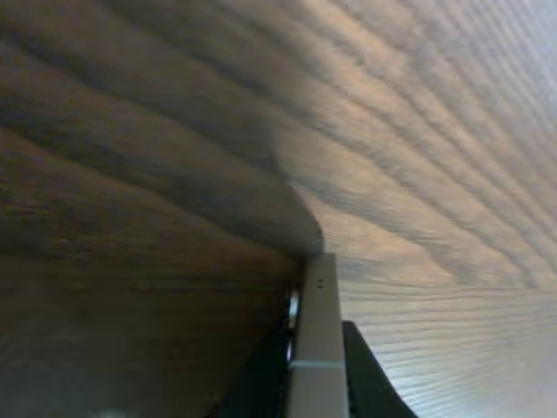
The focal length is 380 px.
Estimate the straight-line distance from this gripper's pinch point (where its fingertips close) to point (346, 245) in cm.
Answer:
3.1

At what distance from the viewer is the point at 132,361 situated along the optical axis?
0.266 ft

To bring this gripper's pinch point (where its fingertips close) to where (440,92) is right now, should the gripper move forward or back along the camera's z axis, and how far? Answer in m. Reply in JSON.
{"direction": "forward", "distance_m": 0.029}

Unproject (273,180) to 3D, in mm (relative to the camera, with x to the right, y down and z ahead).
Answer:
(-1, -7, 92)

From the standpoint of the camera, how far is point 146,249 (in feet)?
0.26

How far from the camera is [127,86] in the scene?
0.229ft

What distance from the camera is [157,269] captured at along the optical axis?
8.0 cm

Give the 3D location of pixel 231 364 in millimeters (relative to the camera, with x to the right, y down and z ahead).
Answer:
(-12, 39, 96)

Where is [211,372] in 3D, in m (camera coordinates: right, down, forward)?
(-0.016, 0.040, 0.093)

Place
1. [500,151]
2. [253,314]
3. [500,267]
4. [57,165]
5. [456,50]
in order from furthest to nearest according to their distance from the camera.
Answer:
[500,267] > [500,151] > [456,50] > [253,314] > [57,165]

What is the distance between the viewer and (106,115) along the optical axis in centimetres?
6.9

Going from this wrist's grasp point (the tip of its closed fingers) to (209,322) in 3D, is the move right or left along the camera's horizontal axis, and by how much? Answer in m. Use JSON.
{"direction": "left", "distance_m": 0.024}

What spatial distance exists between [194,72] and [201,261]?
4.0cm

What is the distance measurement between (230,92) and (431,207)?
3.49 inches

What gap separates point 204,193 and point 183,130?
0.045ft

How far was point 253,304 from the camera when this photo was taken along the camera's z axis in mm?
96

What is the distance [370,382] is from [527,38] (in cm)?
16.4

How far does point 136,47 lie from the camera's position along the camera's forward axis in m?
0.07

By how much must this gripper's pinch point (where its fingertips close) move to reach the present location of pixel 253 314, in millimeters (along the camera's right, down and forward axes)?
(-14, -7, 2)

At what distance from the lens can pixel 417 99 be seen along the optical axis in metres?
0.12

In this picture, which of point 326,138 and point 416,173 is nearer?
point 326,138

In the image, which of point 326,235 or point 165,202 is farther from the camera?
point 326,235

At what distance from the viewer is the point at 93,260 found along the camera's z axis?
0.07 m

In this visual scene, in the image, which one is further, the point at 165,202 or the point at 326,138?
the point at 326,138

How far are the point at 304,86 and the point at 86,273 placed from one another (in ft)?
0.20

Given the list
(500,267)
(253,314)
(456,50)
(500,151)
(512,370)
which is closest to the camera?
(253,314)
